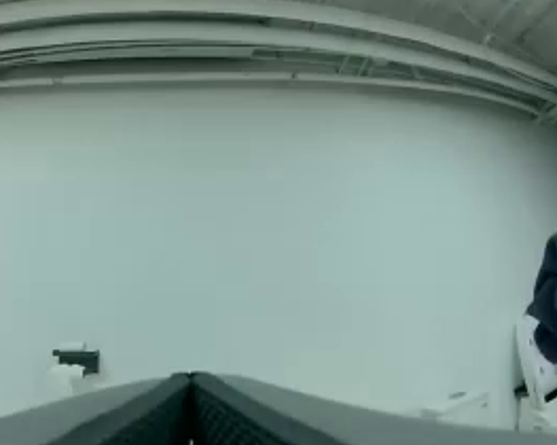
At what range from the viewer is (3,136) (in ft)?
3.91

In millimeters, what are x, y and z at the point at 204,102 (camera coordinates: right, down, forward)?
(-376, -647, 1619)

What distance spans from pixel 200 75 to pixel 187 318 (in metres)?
1.22

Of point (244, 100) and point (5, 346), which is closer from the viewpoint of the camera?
point (5, 346)

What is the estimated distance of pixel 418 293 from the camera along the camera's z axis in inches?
65.39

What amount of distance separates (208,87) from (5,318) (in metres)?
1.55

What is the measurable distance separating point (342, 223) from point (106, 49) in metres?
1.51

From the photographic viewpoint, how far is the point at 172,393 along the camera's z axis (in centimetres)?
9.4

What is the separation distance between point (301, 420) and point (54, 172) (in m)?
1.59

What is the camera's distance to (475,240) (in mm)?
1922

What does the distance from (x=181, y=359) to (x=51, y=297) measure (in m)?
0.60

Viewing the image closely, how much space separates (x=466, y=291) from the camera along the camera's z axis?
178.1 centimetres

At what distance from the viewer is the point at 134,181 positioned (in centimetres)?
135.9

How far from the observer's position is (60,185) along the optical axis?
1232 millimetres

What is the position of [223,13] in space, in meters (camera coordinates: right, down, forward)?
(-0.217, -1.012, 1.370)

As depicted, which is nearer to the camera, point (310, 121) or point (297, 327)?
point (297, 327)

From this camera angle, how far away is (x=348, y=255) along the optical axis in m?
1.59

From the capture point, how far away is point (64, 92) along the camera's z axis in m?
1.38

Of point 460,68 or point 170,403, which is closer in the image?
point 170,403

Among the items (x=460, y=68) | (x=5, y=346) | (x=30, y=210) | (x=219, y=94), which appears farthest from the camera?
(x=460, y=68)

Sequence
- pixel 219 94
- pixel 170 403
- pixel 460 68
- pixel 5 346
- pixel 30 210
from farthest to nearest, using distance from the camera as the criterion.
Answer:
1. pixel 460 68
2. pixel 219 94
3. pixel 30 210
4. pixel 5 346
5. pixel 170 403

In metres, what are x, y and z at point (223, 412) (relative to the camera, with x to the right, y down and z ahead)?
(-0.014, 0.059, 0.091)

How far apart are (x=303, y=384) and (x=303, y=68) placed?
165.0cm
